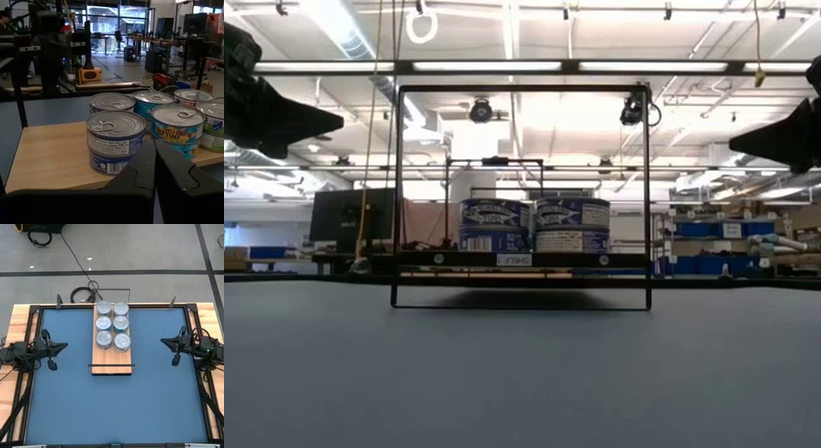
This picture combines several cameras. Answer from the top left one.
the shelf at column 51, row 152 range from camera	33cm
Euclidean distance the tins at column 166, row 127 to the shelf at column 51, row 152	18cm
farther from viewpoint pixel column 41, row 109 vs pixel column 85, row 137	Pixel column 41, row 109
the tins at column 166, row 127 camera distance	29cm
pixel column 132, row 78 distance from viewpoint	427cm
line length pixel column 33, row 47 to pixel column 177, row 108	39cm
